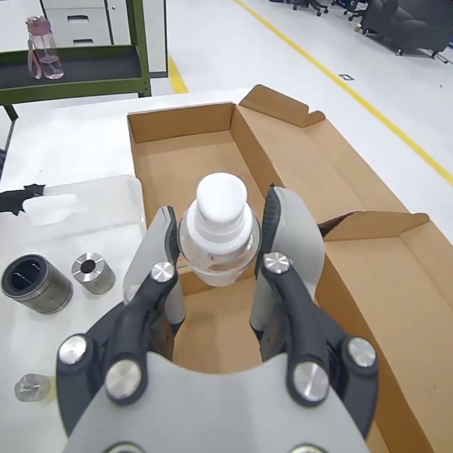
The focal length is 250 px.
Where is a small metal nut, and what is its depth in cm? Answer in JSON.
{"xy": [31, 387], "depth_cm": 23.4}
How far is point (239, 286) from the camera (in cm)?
35.3
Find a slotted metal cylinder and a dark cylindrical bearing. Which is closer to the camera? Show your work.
Slotted metal cylinder: pixel (93, 272), depth ≈ 30.0 cm
Dark cylindrical bearing: pixel (37, 283), depth ≈ 26.9 cm
Compare the depths: 26.9 < 30.0
Closer to the camera: dark cylindrical bearing
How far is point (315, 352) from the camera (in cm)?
6.3
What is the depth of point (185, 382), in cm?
5.8
